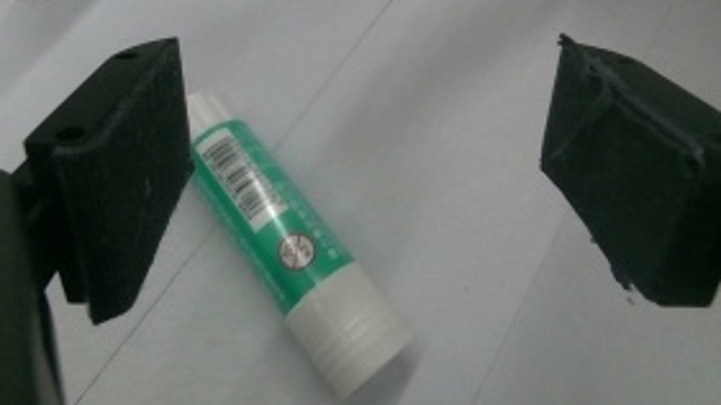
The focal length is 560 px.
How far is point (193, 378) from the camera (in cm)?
15.9
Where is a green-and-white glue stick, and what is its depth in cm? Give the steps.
Position in the image: (352, 331)
Opposite edges: (250, 261), (312, 211)
Size in pixels = sqrt((312 - 250)^2 + (261 - 211)^2) = 80 px
Physical size ≈ 2.2 cm
Depth = focal length * physical size / size in pixels = 560 * 2.2 / 80 = 15.4 cm
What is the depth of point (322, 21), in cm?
21.4
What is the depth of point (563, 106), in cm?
10.4
